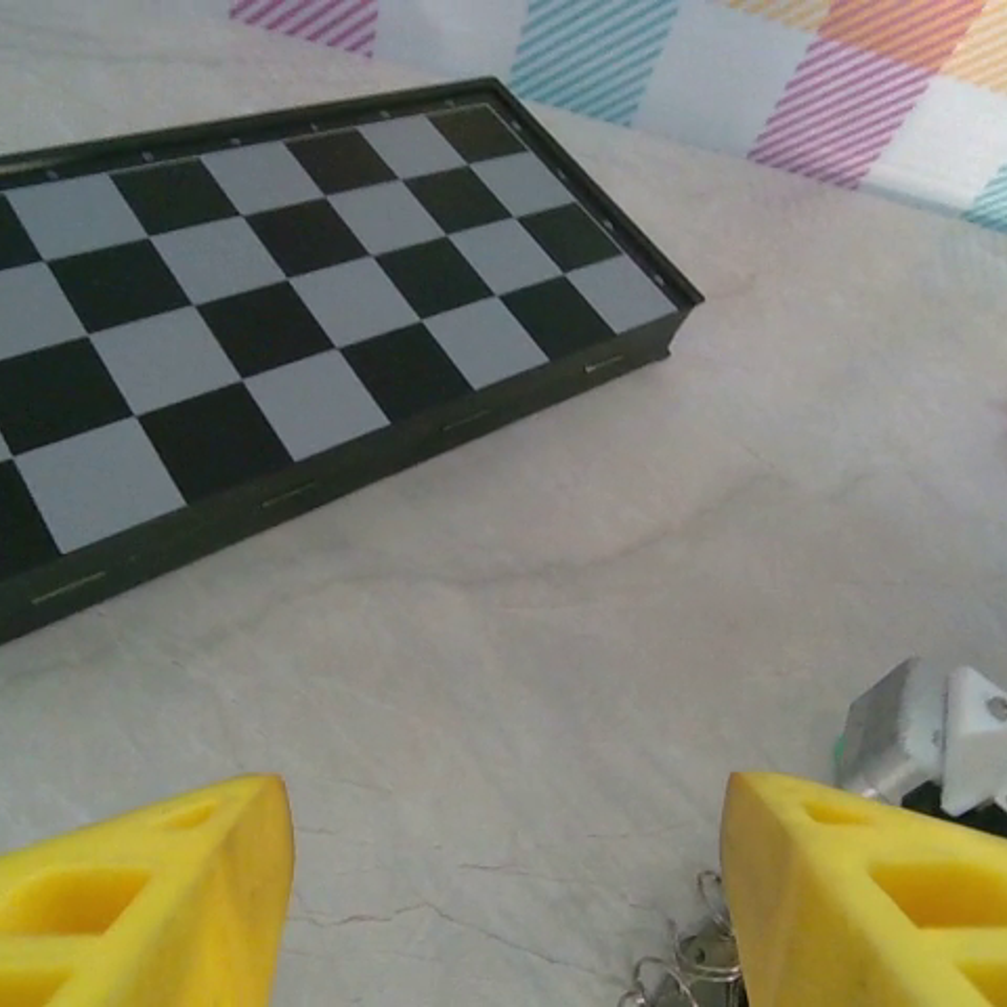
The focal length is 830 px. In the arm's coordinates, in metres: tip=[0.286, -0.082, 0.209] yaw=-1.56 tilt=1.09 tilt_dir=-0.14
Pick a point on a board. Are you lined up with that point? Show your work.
Board: pixel (126, 351)
Going straight down, the gripper lands at: (321, 982)
Error right in the picture ≈ -0.097 m
Error up in the picture ≈ 0.192 m
Picture right, in the arm's axes = (cos(yaw), sin(yaw)) = (cos(-1.56), sin(-1.56)) = (0.011, -1.000)
Picture up, in the arm's axes = (-sin(yaw), cos(yaw)) = (1.000, 0.011)
Move = error right × picture right + error up × picture up = -0.097 × (0.011, -1.000) + 0.192 × (1.000, 0.011) = (0.191, 0.099) m
Target = tip + move = (0.286, -0.082) + (0.191, 0.099) = (0.477, 0.017) m
Distance to move = √(0.191² + 0.099²) = 0.215 m
Lined up (within 0.02 m)? 0.215 ≥ 0.02, so no
